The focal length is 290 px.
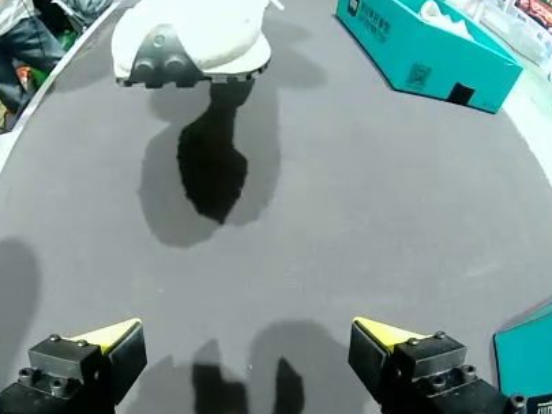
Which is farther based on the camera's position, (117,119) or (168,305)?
(117,119)

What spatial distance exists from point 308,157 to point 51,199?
0.30 meters

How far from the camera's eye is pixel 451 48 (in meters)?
0.36

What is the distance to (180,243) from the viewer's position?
0.826 ft

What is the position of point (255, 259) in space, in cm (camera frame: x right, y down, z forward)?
(-1.8, 4.6, 25.2)

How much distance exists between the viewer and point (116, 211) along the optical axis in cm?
26.2

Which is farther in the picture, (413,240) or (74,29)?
(74,29)

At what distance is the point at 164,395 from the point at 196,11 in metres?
0.26

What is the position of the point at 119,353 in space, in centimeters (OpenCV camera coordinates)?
(-5.0, 4.8, 7.5)

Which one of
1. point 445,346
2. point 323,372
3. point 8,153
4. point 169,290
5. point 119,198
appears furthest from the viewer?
point 8,153

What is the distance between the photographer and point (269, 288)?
23.9 centimetres

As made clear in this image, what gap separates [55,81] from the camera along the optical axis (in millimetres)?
398

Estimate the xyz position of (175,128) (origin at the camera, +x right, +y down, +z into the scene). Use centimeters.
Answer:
(-12.2, -9.8, 33.2)

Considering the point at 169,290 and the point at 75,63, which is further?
the point at 75,63

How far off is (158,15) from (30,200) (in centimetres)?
29.0

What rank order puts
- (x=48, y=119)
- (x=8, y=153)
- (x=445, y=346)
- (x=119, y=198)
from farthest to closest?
1. (x=48, y=119)
2. (x=8, y=153)
3. (x=119, y=198)
4. (x=445, y=346)

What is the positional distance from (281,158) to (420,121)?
0.25m

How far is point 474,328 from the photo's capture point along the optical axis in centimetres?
23.1

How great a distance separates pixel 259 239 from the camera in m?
0.26

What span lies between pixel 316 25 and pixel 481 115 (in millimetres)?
409

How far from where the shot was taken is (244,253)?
254 mm

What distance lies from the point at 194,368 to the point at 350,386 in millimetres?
128

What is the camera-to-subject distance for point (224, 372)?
196 millimetres
